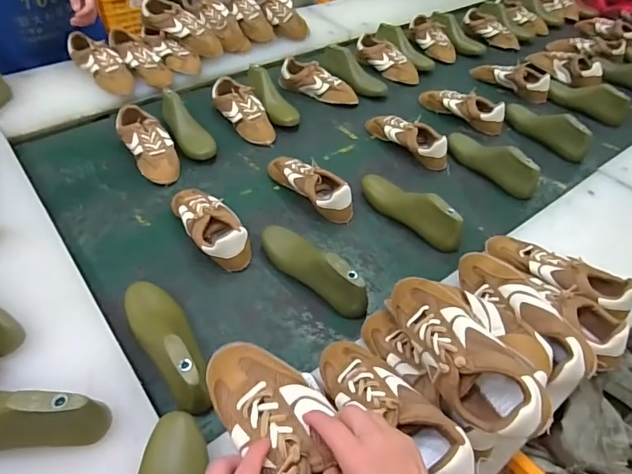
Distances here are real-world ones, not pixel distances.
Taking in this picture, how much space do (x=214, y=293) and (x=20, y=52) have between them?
933 millimetres

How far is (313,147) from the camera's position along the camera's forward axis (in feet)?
3.48

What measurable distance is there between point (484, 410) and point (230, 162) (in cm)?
73.2

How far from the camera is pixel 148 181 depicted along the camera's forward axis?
0.94 metres

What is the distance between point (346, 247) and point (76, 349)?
0.47m

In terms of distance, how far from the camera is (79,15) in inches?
41.82

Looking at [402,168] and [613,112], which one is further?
[613,112]

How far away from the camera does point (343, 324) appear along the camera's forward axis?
2.410 ft

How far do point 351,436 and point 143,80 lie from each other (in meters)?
1.05

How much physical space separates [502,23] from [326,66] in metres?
0.73

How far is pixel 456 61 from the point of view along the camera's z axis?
1.42m

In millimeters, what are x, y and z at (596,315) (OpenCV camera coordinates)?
(421, 118, 666)

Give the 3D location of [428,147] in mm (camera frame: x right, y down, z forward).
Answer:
(257, -203, 1011)

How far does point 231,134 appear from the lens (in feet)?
3.56

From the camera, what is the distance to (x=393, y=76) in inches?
51.98

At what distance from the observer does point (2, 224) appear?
78.1cm

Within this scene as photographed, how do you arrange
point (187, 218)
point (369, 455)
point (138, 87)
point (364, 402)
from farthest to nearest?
point (138, 87), point (187, 218), point (364, 402), point (369, 455)

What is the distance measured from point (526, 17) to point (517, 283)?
1.38 metres

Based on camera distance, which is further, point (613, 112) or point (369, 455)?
point (613, 112)

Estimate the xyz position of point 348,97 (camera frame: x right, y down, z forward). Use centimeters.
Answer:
(8.6, -37.4, 119.0)

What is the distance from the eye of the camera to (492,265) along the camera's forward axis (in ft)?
2.24

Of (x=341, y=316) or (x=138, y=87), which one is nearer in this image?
(x=341, y=316)

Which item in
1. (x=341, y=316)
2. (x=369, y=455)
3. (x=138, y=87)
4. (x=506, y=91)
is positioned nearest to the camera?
(x=369, y=455)
